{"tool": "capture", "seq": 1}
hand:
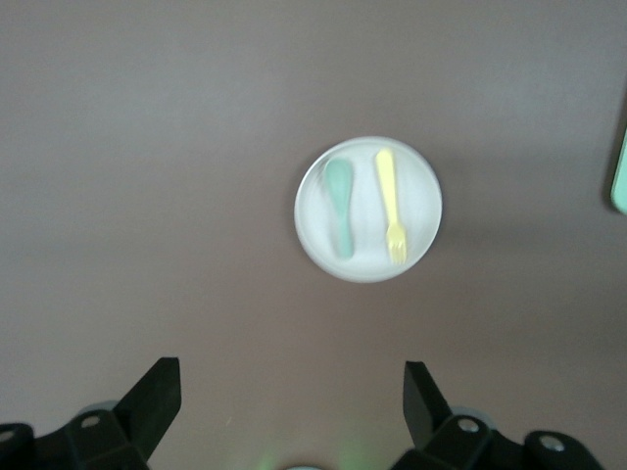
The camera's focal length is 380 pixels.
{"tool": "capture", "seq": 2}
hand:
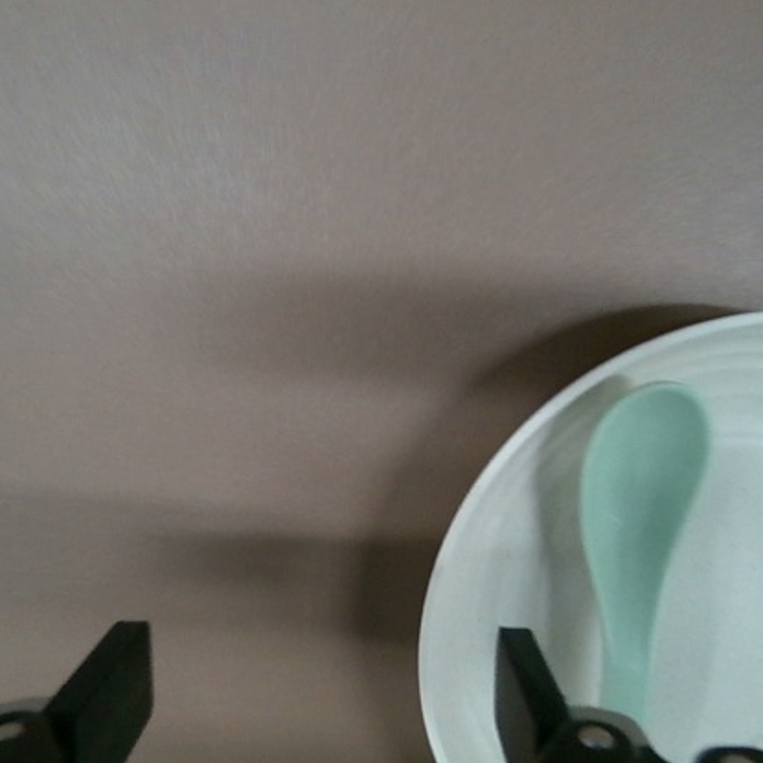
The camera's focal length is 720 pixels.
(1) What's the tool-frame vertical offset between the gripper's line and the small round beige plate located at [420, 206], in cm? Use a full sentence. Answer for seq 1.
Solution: Relative to where the jaws point in the wrist view, the small round beige plate located at [420, 206] is 7.6 cm up.
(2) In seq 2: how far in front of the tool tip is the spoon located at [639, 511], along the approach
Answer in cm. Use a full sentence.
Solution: Moving straight along its axis, the tool tip reaches the level of the spoon located at [639, 511] after 5.1 cm.
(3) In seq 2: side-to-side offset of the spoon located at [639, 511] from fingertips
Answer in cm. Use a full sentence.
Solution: For the fingers to line up with the spoon located at [639, 511], the hand should shift 9.1 cm to the right.
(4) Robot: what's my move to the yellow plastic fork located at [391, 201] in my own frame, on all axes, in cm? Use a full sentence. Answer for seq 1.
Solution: Expressed in the hand's own frame, the displacement to the yellow plastic fork located at [391, 201] is 11.4 cm to the right, 8.3 cm up and 37.6 cm forward.
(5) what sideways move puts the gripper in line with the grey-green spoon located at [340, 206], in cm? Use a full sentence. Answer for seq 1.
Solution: The side offset from the fingertips to the grey-green spoon located at [340, 206] works out to 4.3 cm to the right.
